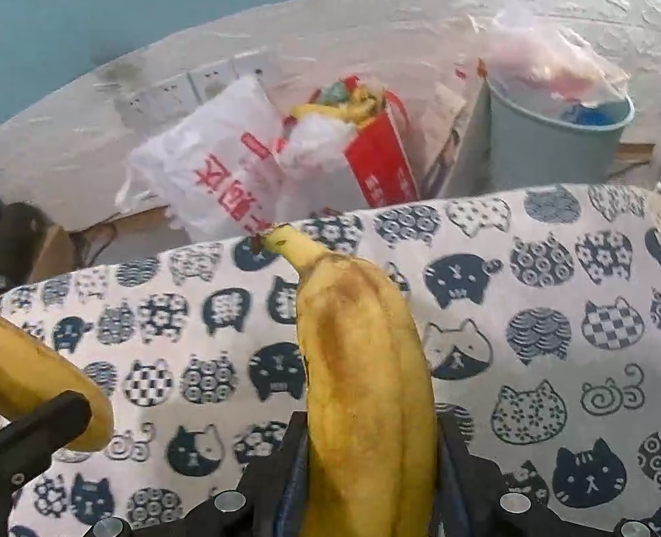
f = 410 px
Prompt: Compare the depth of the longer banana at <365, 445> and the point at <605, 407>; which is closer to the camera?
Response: The longer banana at <365, 445>.

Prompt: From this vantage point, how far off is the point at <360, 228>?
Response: 26.9 cm.

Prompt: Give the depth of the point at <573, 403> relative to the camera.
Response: 18.8 cm.

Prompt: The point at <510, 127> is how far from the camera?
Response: 54.4 cm.

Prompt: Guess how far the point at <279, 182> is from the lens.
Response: 72.8 cm.

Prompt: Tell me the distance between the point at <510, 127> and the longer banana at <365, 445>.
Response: 57.8 cm.

